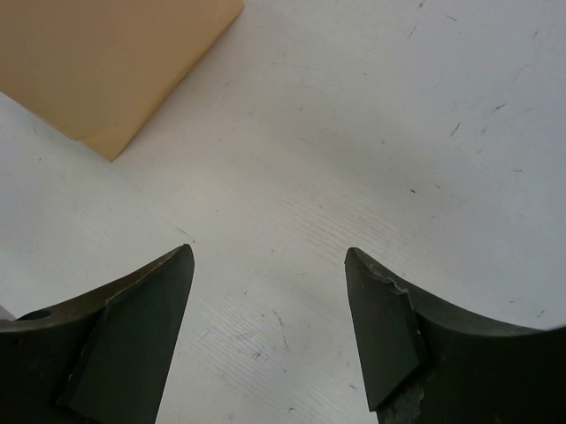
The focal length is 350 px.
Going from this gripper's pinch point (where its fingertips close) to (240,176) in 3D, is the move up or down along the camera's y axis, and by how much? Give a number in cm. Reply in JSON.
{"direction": "up", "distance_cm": 5.5}

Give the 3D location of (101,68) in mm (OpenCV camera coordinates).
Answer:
(-132, -108, 249)

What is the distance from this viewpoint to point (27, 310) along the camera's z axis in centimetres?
32.4

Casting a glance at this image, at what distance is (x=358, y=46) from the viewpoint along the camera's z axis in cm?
33.1

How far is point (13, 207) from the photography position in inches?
13.45

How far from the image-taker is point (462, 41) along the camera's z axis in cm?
32.1

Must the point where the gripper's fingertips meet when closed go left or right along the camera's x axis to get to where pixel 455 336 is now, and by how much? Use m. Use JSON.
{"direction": "right", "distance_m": 0.035}

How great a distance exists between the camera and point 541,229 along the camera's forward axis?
289mm

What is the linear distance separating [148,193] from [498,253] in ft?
1.043

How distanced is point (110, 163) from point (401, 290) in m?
0.324

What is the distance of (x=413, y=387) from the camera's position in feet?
0.245

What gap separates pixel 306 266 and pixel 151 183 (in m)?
0.167

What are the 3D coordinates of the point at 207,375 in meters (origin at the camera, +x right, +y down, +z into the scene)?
(-0.066, 0.138, 0.299)

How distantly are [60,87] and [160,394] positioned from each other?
222 mm

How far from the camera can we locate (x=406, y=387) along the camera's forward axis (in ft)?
0.258

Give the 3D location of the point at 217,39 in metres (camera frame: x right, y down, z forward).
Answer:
(-0.067, -0.180, 0.347)

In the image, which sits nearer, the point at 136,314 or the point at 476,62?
the point at 136,314

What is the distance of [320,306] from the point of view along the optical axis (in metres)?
0.298

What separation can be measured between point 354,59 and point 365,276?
0.907ft

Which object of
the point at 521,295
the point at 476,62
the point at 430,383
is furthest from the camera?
the point at 476,62

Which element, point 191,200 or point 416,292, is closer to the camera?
point 416,292

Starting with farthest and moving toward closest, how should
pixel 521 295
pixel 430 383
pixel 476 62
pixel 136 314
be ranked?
1. pixel 476 62
2. pixel 521 295
3. pixel 136 314
4. pixel 430 383

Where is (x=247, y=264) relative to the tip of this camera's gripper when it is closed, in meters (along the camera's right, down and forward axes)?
(-0.026, 0.026, 0.161)

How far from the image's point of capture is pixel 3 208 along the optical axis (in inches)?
13.50

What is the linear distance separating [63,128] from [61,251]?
0.127 m

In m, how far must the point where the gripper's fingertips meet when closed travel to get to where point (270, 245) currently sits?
0.162

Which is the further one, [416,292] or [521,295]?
[521,295]
